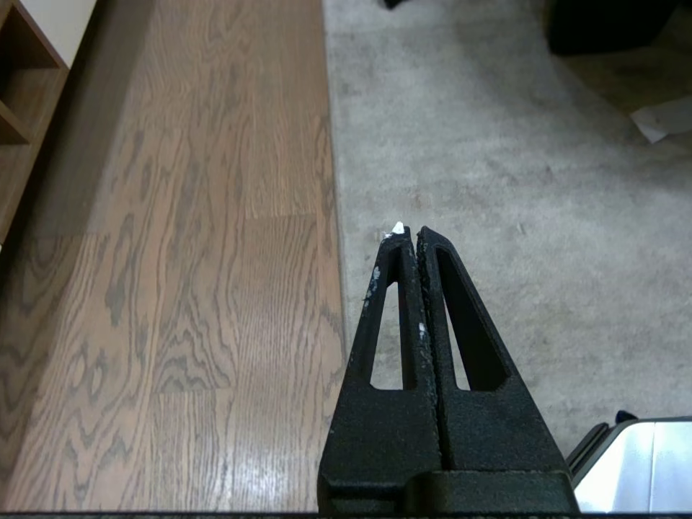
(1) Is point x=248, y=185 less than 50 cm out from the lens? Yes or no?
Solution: No
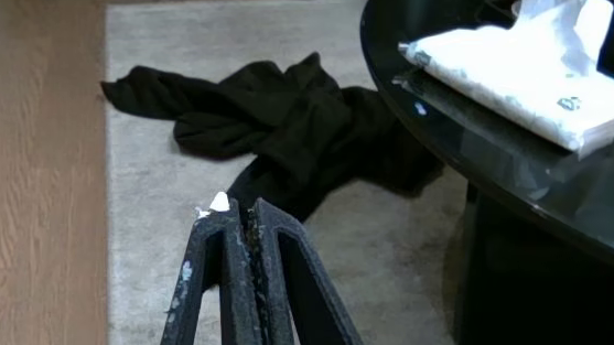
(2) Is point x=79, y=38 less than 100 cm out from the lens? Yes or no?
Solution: No
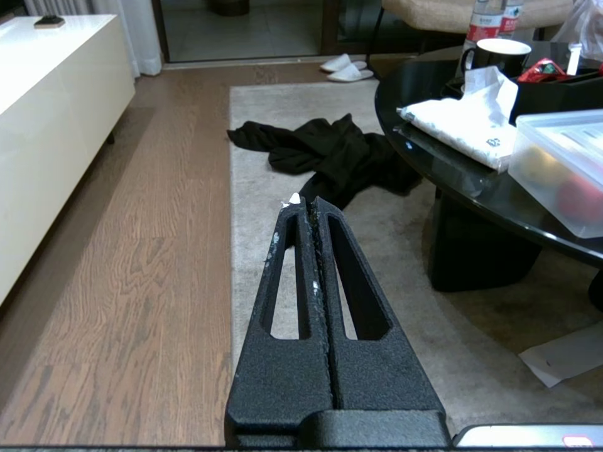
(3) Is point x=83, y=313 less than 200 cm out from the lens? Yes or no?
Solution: Yes
